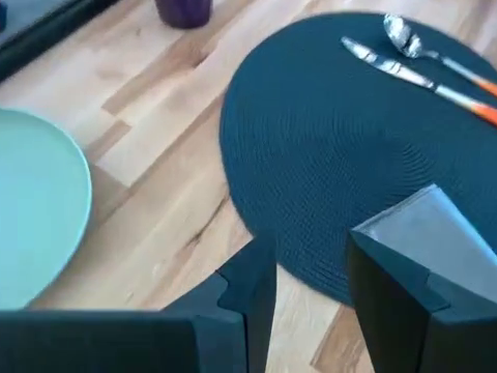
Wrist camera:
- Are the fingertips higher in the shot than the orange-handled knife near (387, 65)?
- no
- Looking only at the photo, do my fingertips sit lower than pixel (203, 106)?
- yes
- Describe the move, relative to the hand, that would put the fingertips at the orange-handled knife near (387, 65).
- right 11.9 cm, up 5.9 cm, forward 35.9 cm
